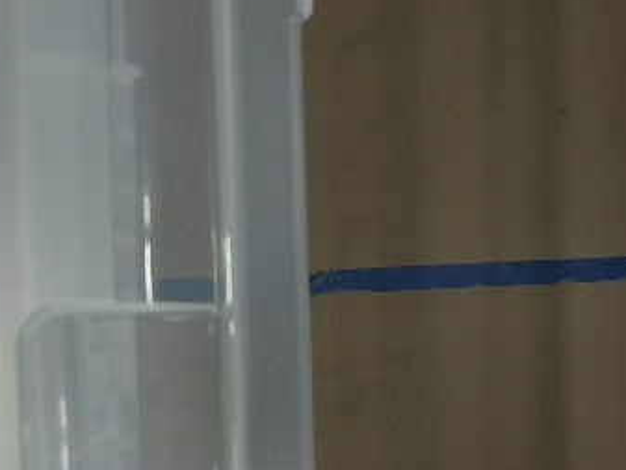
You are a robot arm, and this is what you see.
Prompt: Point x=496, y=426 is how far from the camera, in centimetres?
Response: 36.0 cm

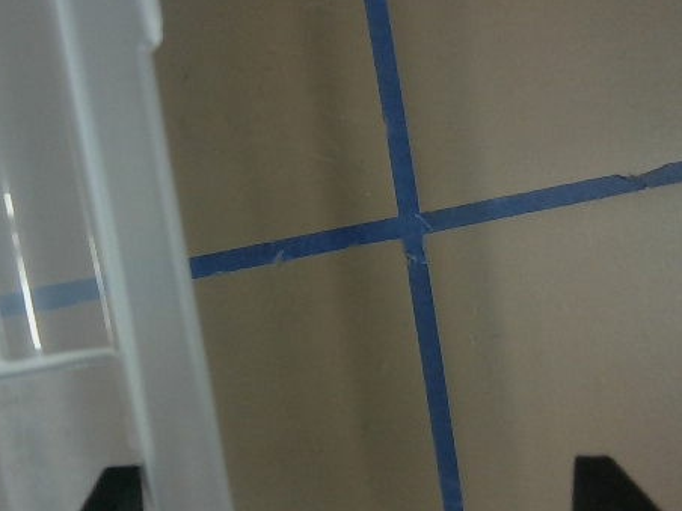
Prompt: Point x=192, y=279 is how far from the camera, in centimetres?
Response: 31.1 cm

